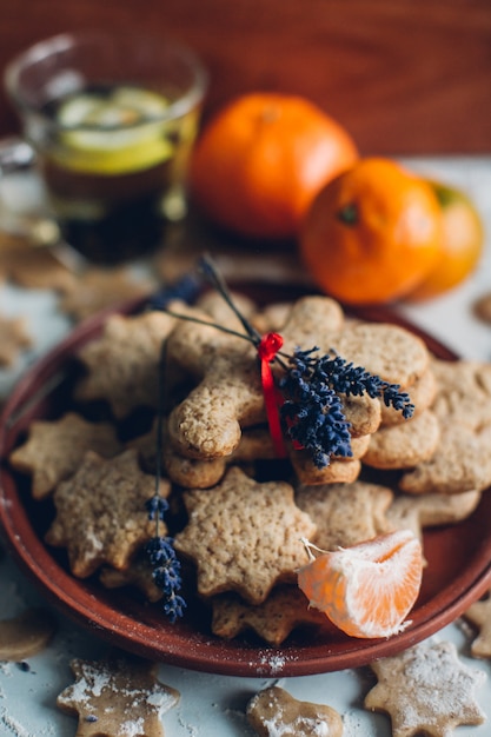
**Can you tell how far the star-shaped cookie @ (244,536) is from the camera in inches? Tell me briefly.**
The distance from the camera to the star-shaped cookie @ (244,536) is 18.0 inches.

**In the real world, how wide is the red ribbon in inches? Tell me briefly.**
The red ribbon is roughly 0.2 inches across.

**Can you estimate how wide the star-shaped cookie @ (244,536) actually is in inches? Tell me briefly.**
The breadth of the star-shaped cookie @ (244,536) is about 2.0 inches.

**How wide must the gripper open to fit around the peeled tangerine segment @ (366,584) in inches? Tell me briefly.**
To fit around the peeled tangerine segment @ (366,584), the fingers should spread 1.3 inches.

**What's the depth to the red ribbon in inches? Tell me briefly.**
The camera is separated from the red ribbon by 18.2 inches.

